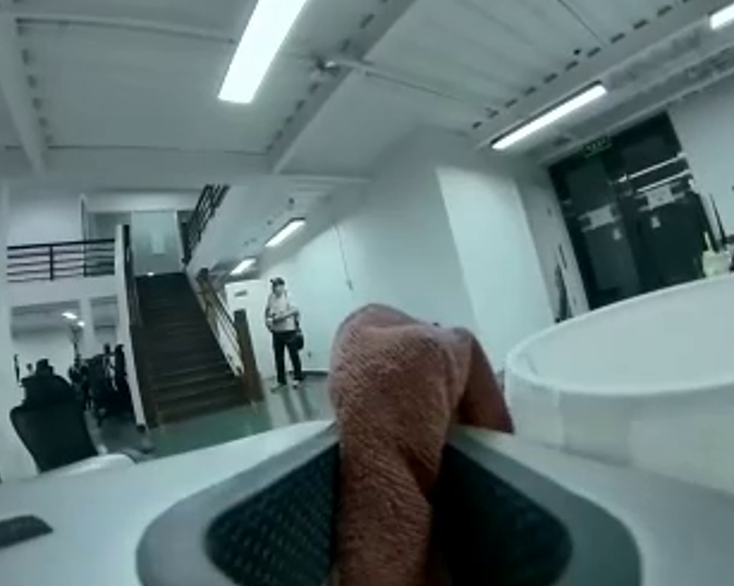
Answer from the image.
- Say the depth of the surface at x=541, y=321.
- 373.9 centimeters
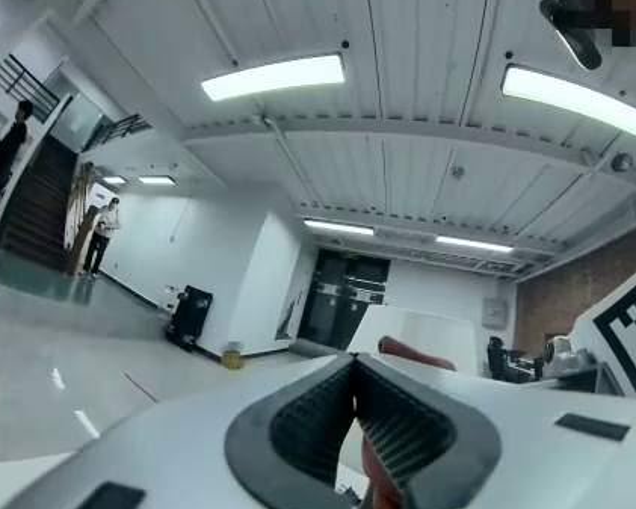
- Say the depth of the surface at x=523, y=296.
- 355.0 centimeters
